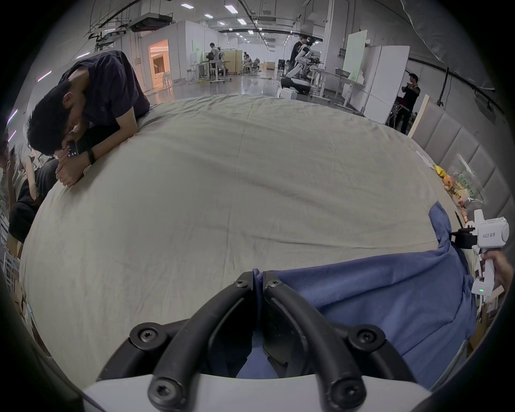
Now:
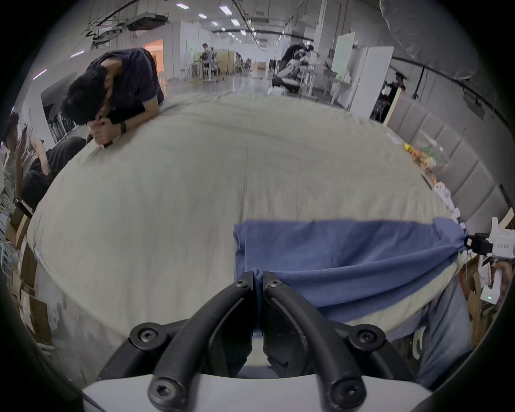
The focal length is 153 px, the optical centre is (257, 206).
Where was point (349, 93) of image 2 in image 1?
[362, 95]
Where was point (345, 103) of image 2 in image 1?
[359, 105]
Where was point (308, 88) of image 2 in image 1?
[320, 89]
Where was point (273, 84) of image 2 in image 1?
[283, 85]
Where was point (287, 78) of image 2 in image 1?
[297, 78]
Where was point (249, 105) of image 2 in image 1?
[247, 115]
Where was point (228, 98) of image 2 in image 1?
[222, 105]
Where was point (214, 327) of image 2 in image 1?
on the gripper
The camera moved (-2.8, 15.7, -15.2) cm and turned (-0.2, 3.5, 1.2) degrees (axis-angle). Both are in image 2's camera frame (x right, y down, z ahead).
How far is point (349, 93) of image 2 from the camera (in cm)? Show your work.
Same point in image 1: (362, 95)
Lens distortion: too large to triangulate
Estimated depth ~ 252.8 cm
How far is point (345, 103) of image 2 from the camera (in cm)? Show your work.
Same point in image 1: (359, 105)
Lens distortion: too large to triangulate
Estimated depth ~ 274.9 cm
